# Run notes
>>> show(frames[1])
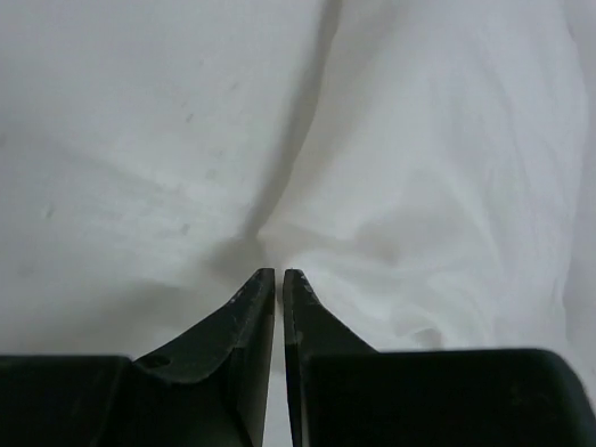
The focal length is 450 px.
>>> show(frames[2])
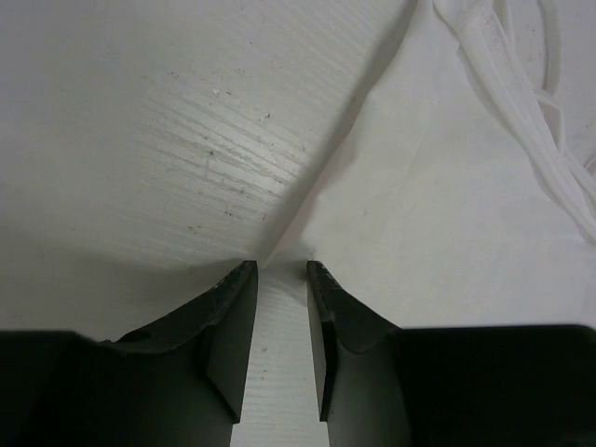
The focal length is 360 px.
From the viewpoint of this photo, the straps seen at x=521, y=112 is 23 centimeters away.
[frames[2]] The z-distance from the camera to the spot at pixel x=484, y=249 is 24 centimeters.
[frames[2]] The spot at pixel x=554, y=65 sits 24 centimeters from the camera.
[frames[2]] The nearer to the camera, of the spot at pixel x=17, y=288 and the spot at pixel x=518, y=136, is the spot at pixel x=17, y=288.
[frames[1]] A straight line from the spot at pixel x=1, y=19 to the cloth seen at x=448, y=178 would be 25 centimeters long.
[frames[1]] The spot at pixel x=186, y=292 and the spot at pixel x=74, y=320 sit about 4 centimeters from each other.
